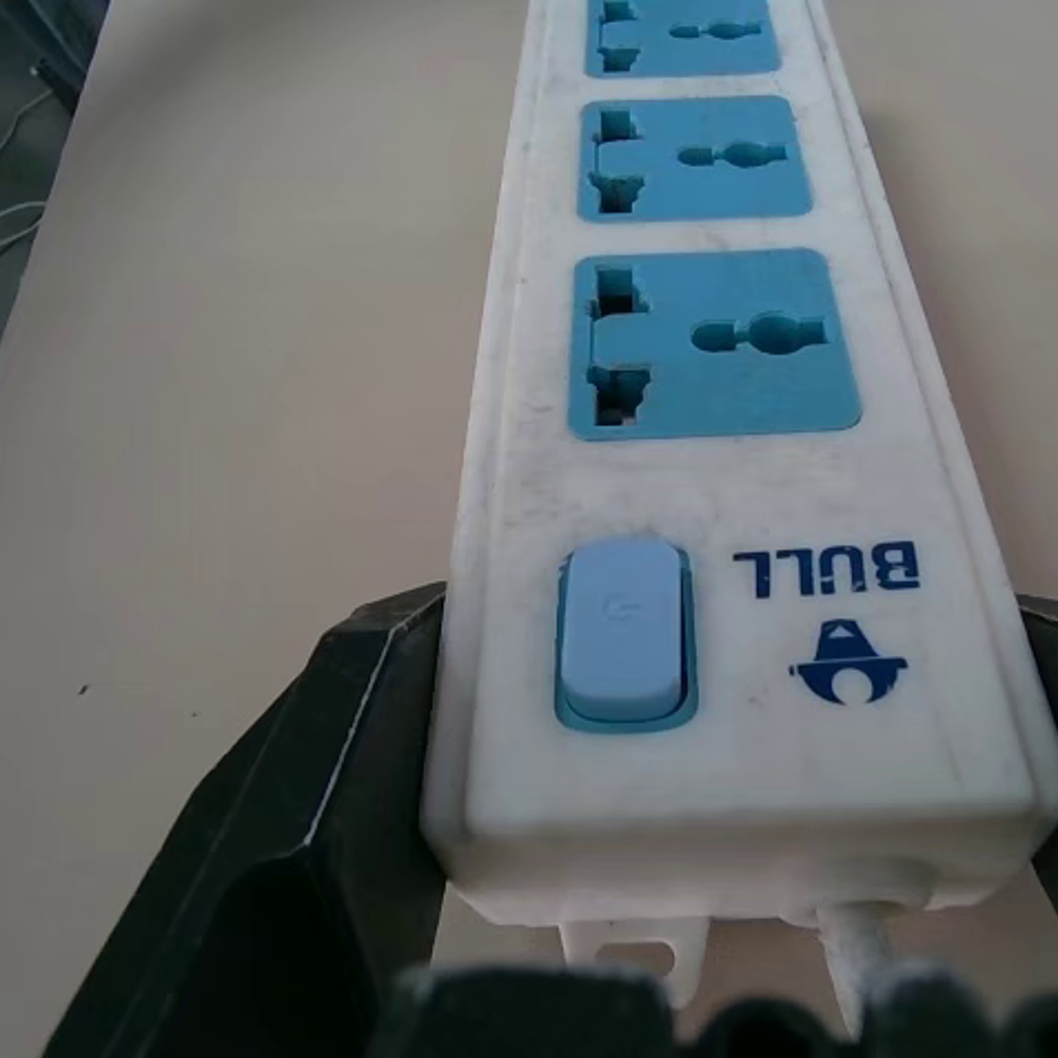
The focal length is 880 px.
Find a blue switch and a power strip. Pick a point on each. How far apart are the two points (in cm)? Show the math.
Blue switch: pixel (626, 588), depth ≈ 8.0 cm
Power strip: pixel (739, 693), depth ≈ 7.7 cm
Offset in the image plane ≈ 1.3 cm
Depth offset = 8.0 - 7.7 = 0.3 cm
Total distance = √(offset in the image plane² + depth offset²) = √(1.3² + 0.3²) = 1.3 cm
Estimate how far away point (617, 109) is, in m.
0.130
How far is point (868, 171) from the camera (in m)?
0.123
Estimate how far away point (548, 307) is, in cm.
10.7
